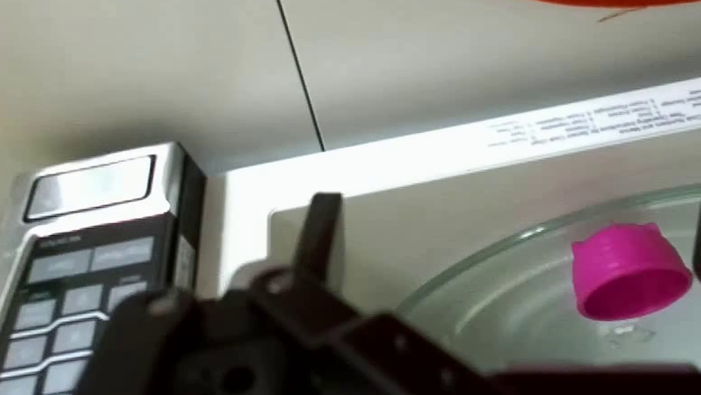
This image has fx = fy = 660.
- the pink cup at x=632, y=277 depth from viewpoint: 13.5 inches
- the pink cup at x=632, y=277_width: 2.1 inches
